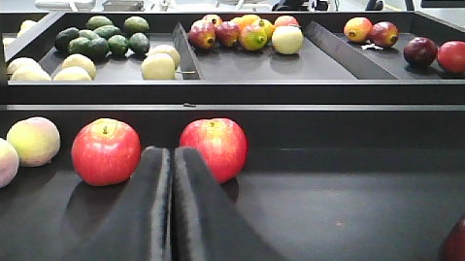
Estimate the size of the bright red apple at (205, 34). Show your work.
Real size ~ 7.4 cm
Opposite edges: (188, 34), (215, 34)
Apparent size = 215 - 188 = 27 px
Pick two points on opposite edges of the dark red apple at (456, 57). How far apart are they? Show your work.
Real size ~ 7.7 cm
Opposite edges: (456, 41), (456, 73)
Apparent size = 73 - 41 = 32 px
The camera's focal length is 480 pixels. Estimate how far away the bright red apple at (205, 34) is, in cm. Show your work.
Distance from the camera = focal length * real size / apparent size = 480 * 7.4 / 27 = 131.6 cm
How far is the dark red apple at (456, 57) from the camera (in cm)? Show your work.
Distance from the camera = focal length * real size / apparent size = 480 * 7.7 / 32 = 115.5 cm
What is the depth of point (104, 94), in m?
0.900
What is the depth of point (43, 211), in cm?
63.9
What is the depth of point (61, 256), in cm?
55.3
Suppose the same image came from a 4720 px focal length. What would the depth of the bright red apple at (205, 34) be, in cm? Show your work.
Distance from the camera = focal length * real size / apparent size = 4720 * 7.4 / 27 = 1293.6 cm
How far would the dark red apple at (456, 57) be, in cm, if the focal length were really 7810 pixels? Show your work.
Distance from the camera = focal length * real size / apparent size = 7810 * 7.7 / 32 = 1879.3 cm
